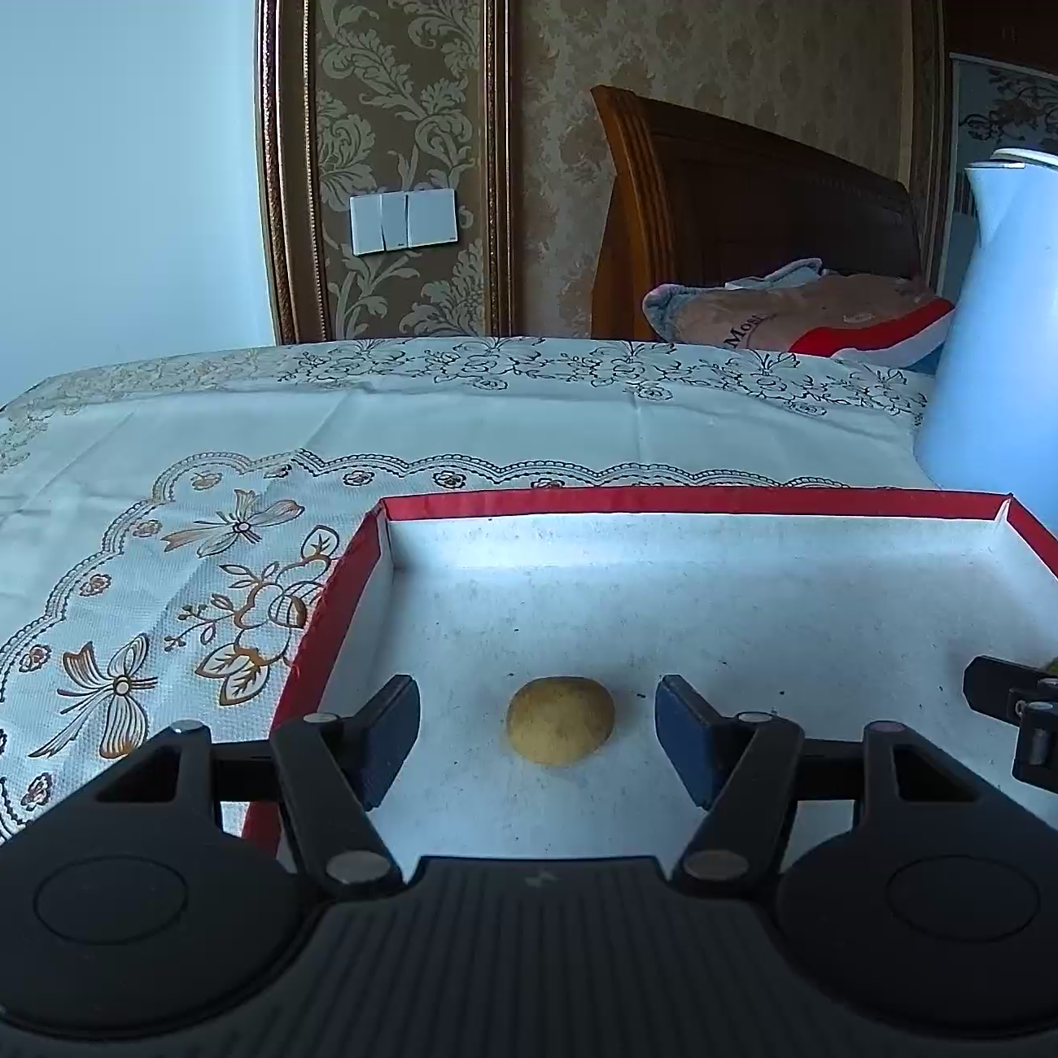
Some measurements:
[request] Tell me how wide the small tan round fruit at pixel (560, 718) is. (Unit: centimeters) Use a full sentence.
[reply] The small tan round fruit at pixel (560, 718) measures 3.1 cm across.
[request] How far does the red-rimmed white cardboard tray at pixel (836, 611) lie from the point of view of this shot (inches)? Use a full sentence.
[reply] The distance from the camera to the red-rimmed white cardboard tray at pixel (836, 611) is 9.1 in.
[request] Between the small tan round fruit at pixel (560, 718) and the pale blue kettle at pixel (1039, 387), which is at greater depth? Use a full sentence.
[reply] Between the small tan round fruit at pixel (560, 718) and the pale blue kettle at pixel (1039, 387), the greater distance from the camera belongs to the pale blue kettle.
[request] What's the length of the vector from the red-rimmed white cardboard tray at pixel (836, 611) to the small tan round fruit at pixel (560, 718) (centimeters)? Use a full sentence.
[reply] Measured point to point, the red-rimmed white cardboard tray at pixel (836, 611) and the small tan round fruit at pixel (560, 718) are 13.5 cm apart.
